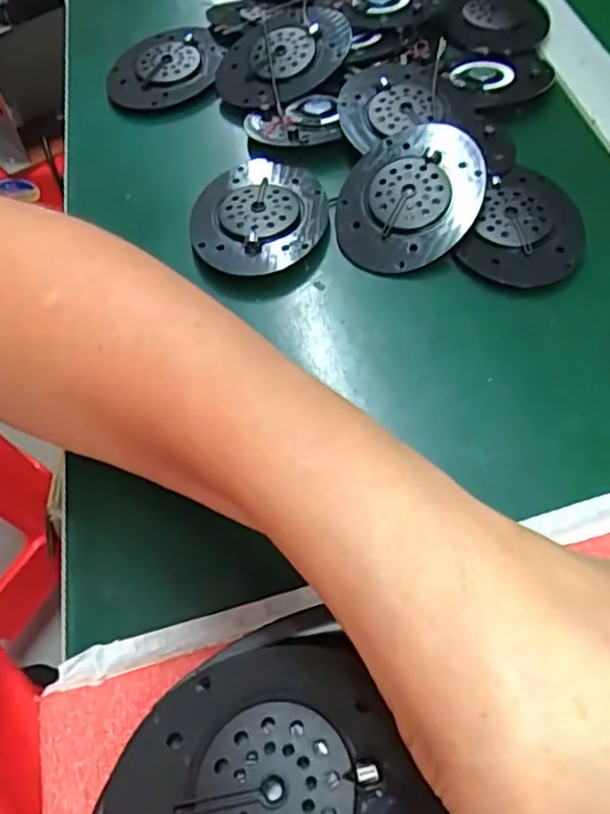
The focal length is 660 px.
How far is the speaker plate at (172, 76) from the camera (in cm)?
41.3
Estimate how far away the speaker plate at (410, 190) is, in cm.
33.0
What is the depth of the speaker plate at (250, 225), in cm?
33.5
